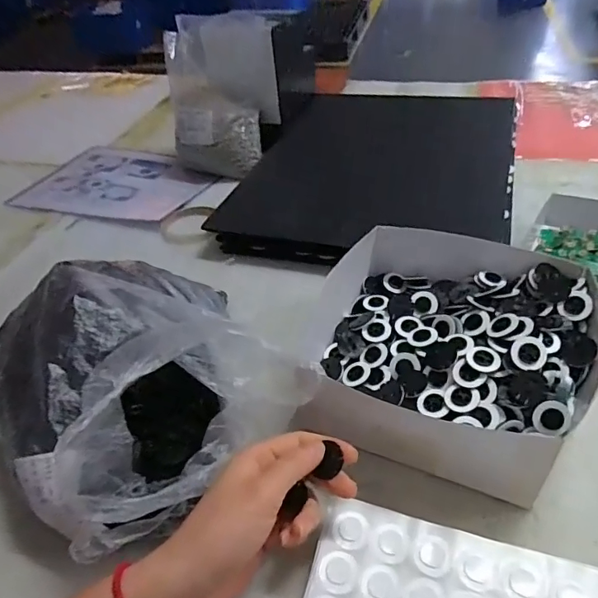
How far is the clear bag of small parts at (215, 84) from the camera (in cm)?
74.1
